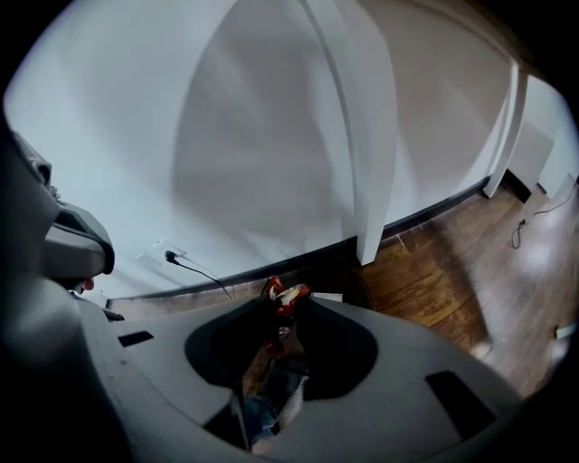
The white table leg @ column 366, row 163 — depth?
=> Estimated at 18.5 cm.
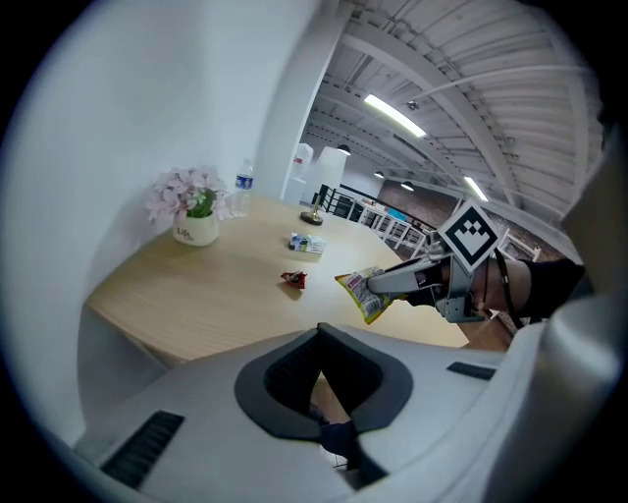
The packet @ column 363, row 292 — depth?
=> Estimated at 21.0 cm.
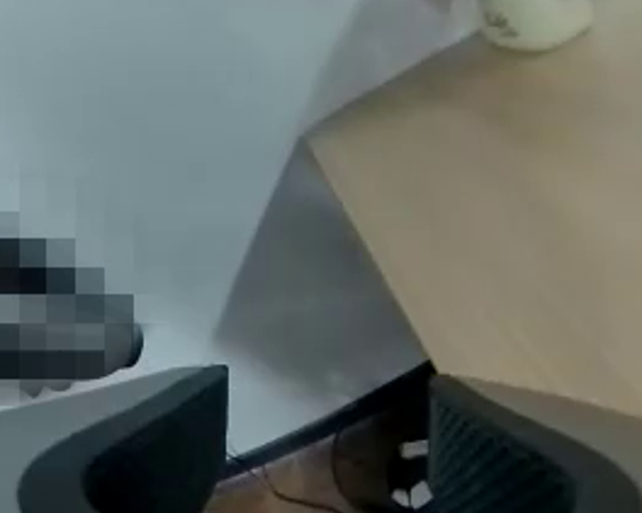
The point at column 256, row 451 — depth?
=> Estimated at 93.2 cm.
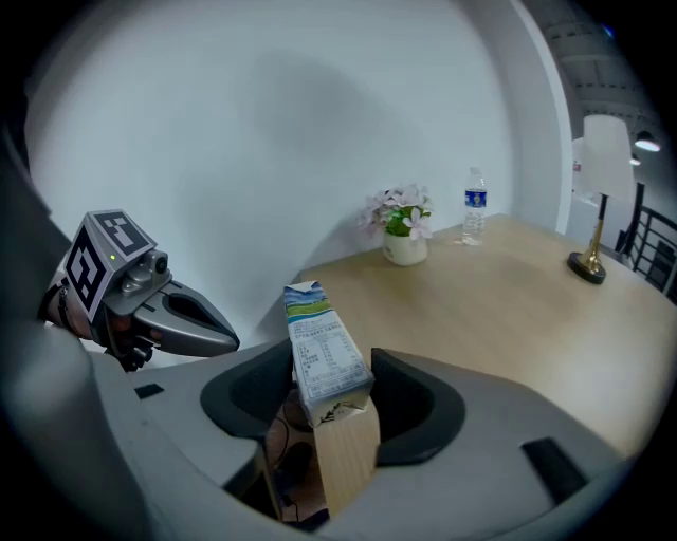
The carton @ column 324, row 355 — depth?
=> Estimated at 8.4 cm.
